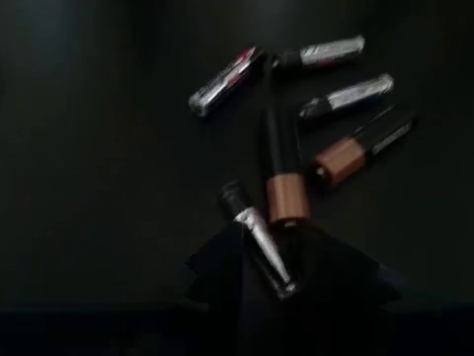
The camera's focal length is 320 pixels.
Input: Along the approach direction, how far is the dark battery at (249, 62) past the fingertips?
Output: 5.1 centimetres.
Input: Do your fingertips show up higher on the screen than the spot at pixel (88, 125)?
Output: No.
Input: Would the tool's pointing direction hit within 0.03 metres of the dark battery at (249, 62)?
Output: No.
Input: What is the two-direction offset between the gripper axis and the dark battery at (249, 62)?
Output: 0.6 centimetres to the left, then 5.6 centimetres up.
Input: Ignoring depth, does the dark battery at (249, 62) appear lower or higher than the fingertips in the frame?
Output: Higher.
